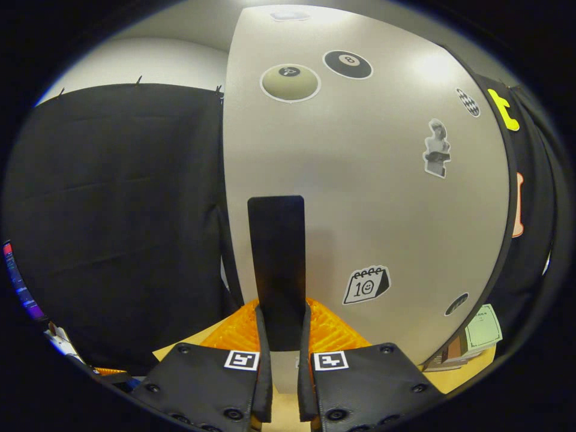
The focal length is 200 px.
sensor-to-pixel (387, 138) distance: 10.6 centimeters
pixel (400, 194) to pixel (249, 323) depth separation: 2.0 centimeters
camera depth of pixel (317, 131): 11.1 centimeters
